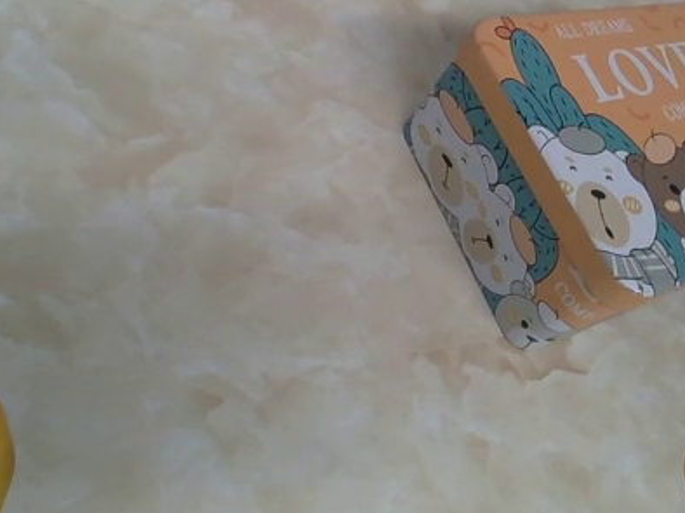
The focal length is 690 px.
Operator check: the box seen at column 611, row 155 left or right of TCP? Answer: Right.
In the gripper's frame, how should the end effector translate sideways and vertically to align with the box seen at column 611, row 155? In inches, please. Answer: Right by 4.1 in and down by 1.4 in.
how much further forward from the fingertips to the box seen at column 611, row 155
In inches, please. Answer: Approximately 7.1 in.
